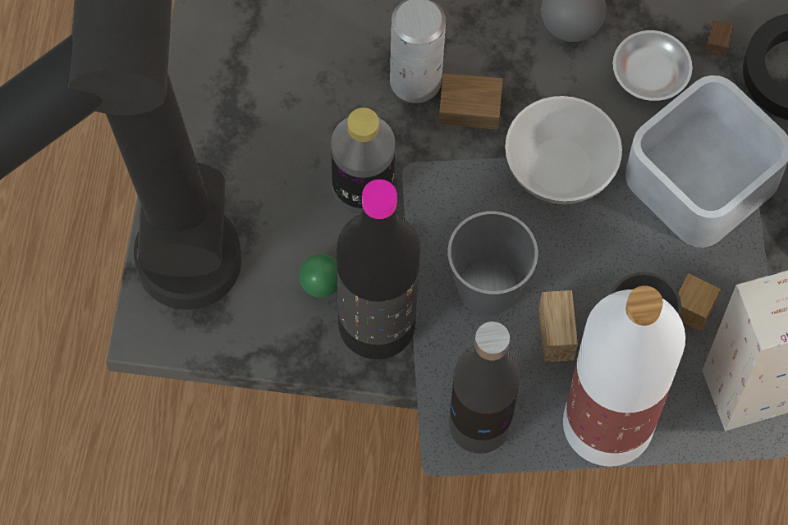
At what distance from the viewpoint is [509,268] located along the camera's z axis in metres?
2.28

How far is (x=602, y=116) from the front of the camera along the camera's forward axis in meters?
2.30

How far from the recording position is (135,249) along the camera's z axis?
7.379 feet

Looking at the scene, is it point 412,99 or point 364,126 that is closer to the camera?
point 364,126

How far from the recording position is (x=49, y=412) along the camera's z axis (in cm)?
317.2

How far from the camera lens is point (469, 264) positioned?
2.27m

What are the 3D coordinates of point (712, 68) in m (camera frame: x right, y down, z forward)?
(0.329, -0.201, 2.374)

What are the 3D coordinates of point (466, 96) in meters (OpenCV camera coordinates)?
(0.074, -0.168, 2.328)

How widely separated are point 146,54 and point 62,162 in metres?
1.52

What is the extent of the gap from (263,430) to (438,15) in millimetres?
1062

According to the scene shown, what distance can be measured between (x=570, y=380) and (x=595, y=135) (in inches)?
10.18

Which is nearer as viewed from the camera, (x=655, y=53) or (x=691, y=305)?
(x=691, y=305)

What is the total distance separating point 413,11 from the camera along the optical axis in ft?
7.36

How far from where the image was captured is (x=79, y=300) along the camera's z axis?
323.8 cm

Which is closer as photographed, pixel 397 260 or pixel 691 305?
pixel 397 260

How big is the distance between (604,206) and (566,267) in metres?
0.08

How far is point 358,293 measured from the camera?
209.8cm
